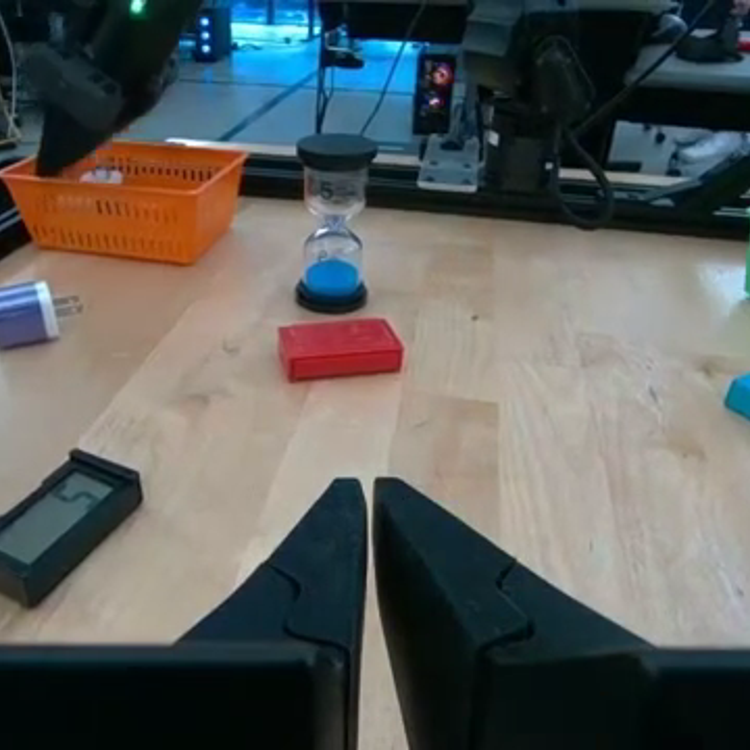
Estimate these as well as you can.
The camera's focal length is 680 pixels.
For the blue sand timer to end up at the small black display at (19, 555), does it shift right or left?
Left
Answer right or left: where is the red block at (344, 346) relative to the small black display in the photo?
Right
Against the blue sand timer, is the small black display farther from or nearer to the camera? Reply farther or closer.
Closer
